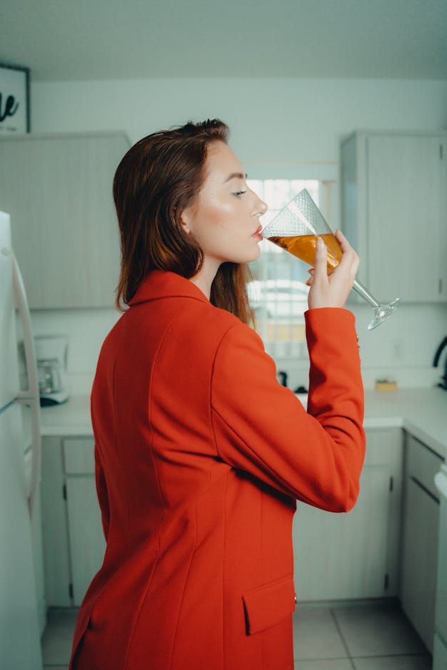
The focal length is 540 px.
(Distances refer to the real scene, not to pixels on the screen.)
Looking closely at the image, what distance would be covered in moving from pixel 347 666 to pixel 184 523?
1683 millimetres

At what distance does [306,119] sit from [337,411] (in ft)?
7.63

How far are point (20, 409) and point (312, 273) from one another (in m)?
0.96

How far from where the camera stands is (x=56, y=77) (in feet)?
8.62

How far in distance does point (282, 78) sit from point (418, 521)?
7.08 feet

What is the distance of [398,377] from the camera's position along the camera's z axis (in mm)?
2837

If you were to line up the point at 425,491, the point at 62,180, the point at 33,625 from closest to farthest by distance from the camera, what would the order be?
the point at 33,625
the point at 425,491
the point at 62,180

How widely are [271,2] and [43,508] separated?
2.14 m

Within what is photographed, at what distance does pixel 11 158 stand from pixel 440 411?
85.7 inches

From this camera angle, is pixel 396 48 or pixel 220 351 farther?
pixel 396 48

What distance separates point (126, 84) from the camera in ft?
8.85

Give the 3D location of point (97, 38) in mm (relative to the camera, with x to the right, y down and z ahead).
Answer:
(-515, -1209, 2215)

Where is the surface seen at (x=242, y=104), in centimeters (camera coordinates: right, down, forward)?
(10, -115, 273)

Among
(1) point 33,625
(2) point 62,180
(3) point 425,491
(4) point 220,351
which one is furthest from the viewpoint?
(2) point 62,180

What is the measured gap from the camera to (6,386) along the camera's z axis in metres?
1.34

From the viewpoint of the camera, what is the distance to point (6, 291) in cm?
135

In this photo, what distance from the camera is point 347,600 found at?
2.34m

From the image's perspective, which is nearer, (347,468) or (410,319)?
(347,468)

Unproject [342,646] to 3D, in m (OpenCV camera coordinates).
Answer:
(0.48, 1.25, 2.14)

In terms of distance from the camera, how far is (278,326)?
2903 millimetres

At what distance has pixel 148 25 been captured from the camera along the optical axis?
6.89 feet

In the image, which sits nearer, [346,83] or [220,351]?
[220,351]

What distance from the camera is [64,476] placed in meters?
2.20
